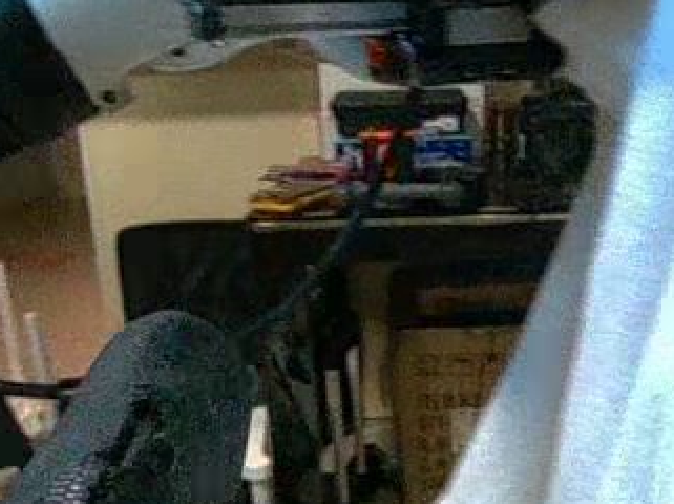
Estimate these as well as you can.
Compute the depth of point (162, 429) in camera coordinates. I need it in mm. Return JSON.
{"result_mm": 79}
Find the depth of point (423, 17). I need it in mm. Return JSON.
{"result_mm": 176}
How much more distant from the viewpoint is point (19, 9) than point (192, 324)? I need it in mm. Return JSON.
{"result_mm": 139}
